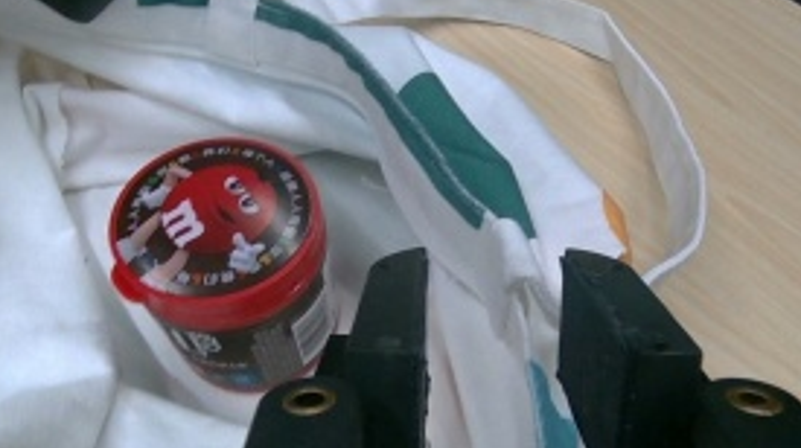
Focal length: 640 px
<question>What depth would a depth sensor at the camera report for the red-lidded candy jar?</question>
<answer>18.5cm</answer>
<question>Width of the red-lidded candy jar please.</question>
<answer>6.2cm</answer>
<question>What's the physical length of the red-lidded candy jar?</question>
<answer>8.9cm</answer>
